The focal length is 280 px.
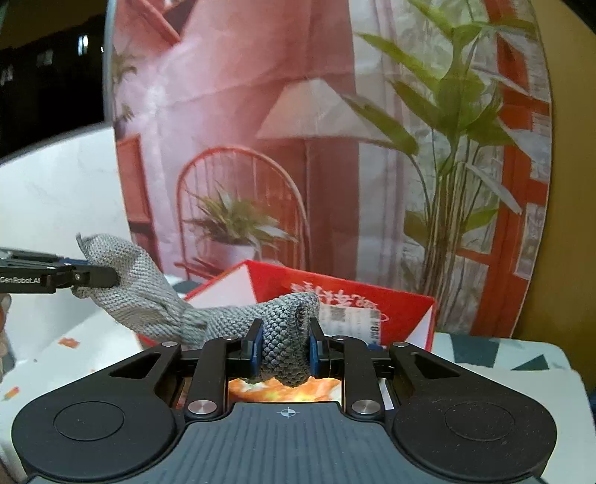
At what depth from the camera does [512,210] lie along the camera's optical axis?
14.84 inches

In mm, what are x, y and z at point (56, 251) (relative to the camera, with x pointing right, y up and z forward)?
(-1045, 42, 943)

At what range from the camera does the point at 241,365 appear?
0.289ft

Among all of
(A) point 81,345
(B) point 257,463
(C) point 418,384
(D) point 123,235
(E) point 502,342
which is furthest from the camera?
(D) point 123,235

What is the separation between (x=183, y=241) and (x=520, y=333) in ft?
3.070

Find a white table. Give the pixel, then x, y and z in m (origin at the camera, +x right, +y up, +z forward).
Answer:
(56, 354), at (-0.473, -0.193, 0.401)

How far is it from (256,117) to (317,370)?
0.582 m

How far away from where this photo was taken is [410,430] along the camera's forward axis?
46 millimetres

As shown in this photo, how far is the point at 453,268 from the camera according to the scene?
478mm

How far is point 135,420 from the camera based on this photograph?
4.7 cm

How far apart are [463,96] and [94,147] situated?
128.1 centimetres

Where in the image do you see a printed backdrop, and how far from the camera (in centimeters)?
(298,149), 53.9 centimeters

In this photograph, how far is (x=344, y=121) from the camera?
0.473m

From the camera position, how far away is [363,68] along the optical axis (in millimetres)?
409

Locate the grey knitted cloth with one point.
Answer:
(149, 298)

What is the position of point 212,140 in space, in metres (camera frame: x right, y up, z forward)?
(-0.181, 0.293, 0.623)

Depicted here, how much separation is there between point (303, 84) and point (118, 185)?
94.2cm

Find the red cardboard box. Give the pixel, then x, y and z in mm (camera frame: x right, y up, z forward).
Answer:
[406, 309], at (157, -64, 337)

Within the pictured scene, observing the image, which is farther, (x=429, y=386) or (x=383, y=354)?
(x=383, y=354)

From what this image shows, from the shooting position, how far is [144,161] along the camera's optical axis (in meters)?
0.764
